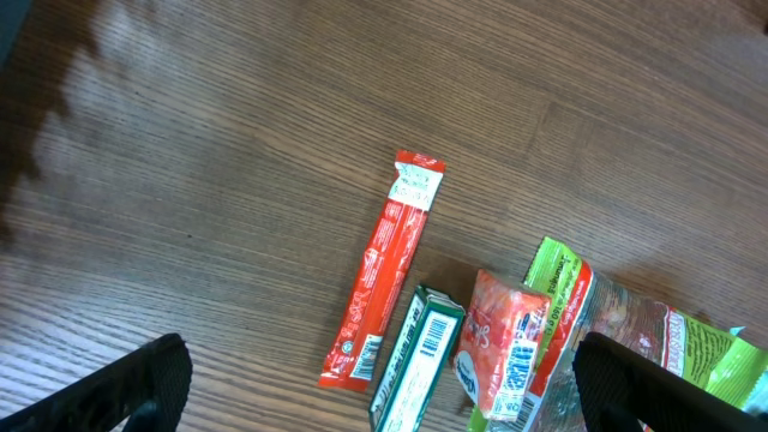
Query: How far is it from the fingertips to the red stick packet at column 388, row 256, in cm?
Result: 14.4
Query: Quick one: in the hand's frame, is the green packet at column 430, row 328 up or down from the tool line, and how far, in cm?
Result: 8.3 down
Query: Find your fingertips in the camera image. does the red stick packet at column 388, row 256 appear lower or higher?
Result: higher
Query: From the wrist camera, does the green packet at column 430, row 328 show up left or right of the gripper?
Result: right
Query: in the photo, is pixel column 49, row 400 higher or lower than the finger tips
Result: lower
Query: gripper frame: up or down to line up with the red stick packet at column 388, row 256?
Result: down
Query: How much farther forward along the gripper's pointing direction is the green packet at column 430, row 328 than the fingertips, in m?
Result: 0.102
